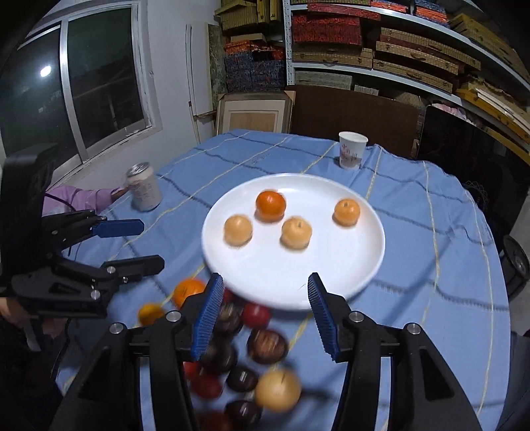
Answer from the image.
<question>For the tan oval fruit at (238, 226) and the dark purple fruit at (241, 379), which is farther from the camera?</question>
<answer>the tan oval fruit</answer>
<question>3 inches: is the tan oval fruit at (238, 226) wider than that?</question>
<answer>no</answer>
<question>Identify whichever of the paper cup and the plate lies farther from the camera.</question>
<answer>the paper cup</answer>
